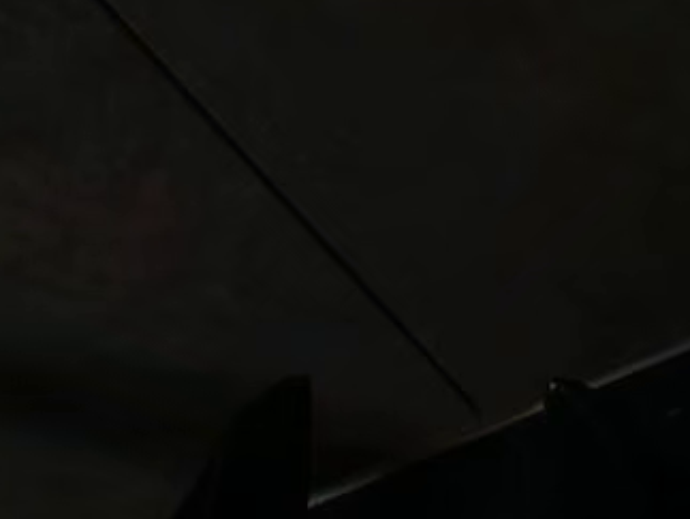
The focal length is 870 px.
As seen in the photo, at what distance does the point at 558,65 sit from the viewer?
0.349m

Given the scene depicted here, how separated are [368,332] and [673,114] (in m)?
0.201

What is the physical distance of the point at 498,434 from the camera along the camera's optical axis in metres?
0.722

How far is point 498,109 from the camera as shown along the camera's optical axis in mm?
364

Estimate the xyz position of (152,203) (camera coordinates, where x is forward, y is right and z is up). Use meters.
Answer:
(0.360, -0.079, 0.023)

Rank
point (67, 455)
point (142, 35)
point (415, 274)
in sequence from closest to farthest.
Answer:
point (142, 35), point (415, 274), point (67, 455)

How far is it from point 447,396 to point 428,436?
0.233 ft

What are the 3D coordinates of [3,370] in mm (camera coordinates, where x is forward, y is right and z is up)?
(432, -169, -55)

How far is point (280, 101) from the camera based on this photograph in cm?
32.6

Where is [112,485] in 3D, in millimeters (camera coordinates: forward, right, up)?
(580, -155, -152)

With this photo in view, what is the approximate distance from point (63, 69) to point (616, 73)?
0.220 meters

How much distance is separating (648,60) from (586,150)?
0.177 feet

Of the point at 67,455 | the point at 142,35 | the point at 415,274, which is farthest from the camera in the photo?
the point at 67,455

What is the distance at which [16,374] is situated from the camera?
0.436 metres

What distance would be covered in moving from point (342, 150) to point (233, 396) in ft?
0.694

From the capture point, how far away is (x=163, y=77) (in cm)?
30.4

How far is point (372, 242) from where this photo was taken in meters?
0.421

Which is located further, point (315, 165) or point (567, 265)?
point (567, 265)

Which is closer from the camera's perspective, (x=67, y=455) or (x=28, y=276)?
(x=28, y=276)

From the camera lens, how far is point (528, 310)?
1.734 ft

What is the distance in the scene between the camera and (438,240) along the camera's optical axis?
0.435m

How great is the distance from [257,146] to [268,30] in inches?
2.30

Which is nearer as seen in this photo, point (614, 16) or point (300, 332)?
point (614, 16)
